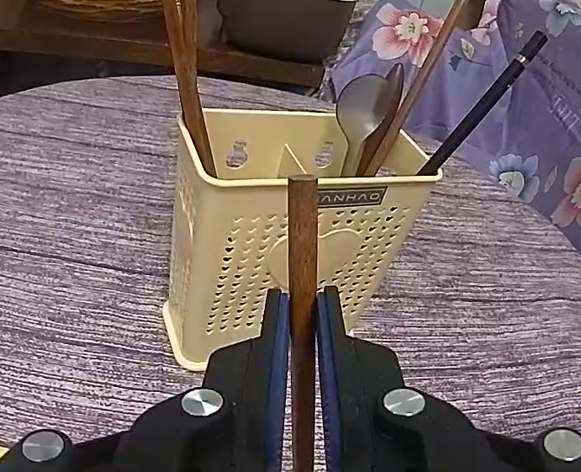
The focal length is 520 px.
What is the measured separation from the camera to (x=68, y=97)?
55.7cm

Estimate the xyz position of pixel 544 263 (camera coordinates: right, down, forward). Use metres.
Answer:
(0.280, 0.037, 0.523)

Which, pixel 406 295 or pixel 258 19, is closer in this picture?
pixel 406 295

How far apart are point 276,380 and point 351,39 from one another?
0.896m

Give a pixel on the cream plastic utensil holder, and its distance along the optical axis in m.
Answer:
(250, 246), 0.268 m

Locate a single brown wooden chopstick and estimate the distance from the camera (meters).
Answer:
(302, 246), 0.120 meters

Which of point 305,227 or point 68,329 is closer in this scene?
point 305,227

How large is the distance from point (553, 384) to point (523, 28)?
0.935 metres

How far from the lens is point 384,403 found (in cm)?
8.0

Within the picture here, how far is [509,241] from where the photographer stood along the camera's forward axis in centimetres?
54.1

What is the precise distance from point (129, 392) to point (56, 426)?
0.174 ft

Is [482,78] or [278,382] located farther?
[482,78]

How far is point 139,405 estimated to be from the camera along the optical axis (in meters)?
0.300

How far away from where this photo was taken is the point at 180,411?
0.079 metres

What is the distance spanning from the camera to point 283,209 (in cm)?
26.0

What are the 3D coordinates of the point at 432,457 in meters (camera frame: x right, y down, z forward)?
(0.020, 0.033, 0.068)

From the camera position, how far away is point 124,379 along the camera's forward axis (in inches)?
12.27

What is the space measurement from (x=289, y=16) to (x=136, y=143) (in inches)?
14.91

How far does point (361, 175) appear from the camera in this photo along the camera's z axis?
1.111 feet
